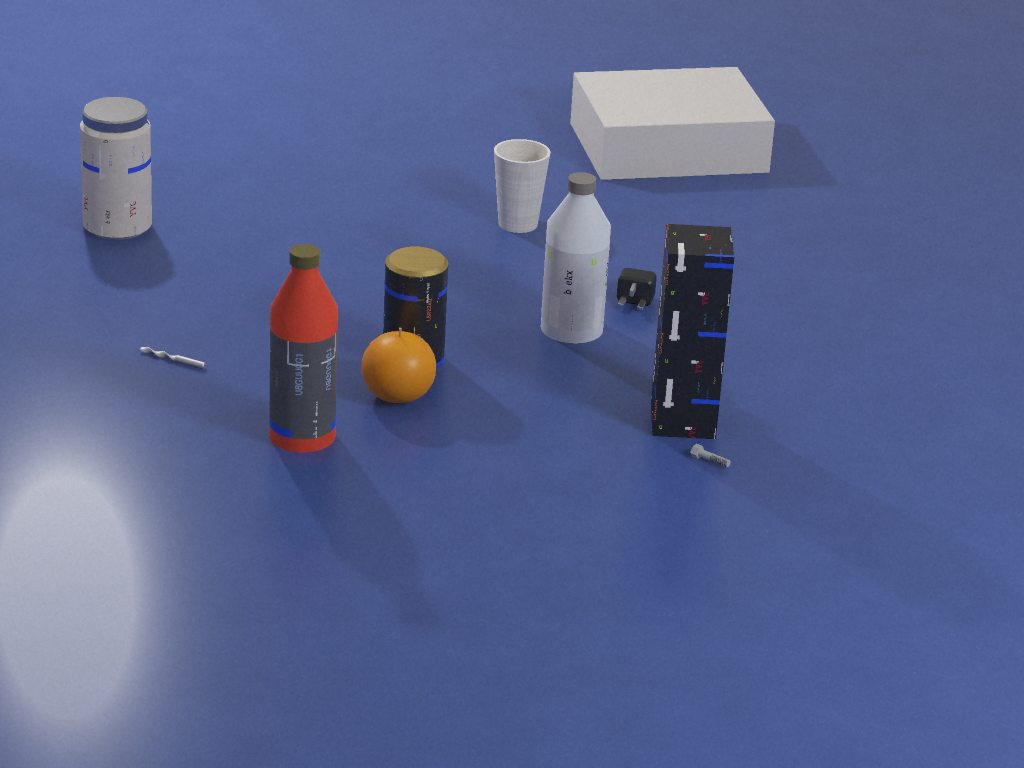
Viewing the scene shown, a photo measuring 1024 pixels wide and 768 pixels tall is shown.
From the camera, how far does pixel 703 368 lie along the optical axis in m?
2.728

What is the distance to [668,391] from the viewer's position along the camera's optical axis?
2742 mm

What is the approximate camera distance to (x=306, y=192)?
10.596 feet

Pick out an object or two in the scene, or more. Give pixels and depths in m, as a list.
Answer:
- bottle (576,265): 2.887 m
- jar (116,168): 3.044 m

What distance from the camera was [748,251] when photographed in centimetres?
315.1

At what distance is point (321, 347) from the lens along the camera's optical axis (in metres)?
2.653

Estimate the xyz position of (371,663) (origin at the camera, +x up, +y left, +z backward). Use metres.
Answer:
(-0.248, 0.125, -2.396)

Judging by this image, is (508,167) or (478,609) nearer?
(478,609)

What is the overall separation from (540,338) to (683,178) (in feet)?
1.528

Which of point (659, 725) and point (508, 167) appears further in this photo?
point (508, 167)

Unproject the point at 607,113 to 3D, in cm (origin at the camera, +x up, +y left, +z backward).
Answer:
(33.1, -11.7, -330.2)

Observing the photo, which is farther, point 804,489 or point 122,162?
point 122,162

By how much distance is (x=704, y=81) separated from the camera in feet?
11.170

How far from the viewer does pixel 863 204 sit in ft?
10.758

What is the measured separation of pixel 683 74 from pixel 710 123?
15.0cm

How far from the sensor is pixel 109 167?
3.043m

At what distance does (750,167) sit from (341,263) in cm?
57.0

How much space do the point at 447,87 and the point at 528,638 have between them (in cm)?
125.3
